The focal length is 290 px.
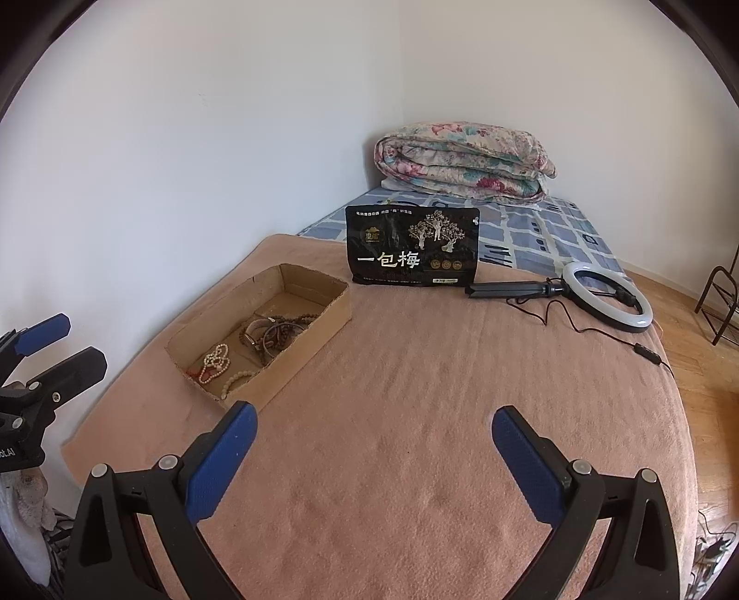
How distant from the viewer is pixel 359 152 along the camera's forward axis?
3.373 ft

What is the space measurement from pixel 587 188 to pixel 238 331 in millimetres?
1768

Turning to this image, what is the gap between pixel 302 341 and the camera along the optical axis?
0.353 meters

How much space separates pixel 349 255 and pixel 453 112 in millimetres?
1320

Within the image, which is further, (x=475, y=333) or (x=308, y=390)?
(x=475, y=333)

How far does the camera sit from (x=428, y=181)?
106.8 centimetres

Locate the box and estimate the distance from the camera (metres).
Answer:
[296,365], 0.362 metres

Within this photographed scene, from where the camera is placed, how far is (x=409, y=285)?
53.2 cm

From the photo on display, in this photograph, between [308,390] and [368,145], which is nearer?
[308,390]

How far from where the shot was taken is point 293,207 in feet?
2.552

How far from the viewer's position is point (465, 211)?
0.440m

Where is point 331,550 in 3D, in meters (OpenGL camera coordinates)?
(-0.037, -0.216, -0.200)

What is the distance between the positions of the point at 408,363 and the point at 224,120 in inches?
25.25

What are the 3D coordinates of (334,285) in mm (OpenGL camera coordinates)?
(-58, 55, -446)

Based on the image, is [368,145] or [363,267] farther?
[368,145]

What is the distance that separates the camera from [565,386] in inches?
12.75

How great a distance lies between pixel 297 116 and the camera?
661mm

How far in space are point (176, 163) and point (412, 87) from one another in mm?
1401
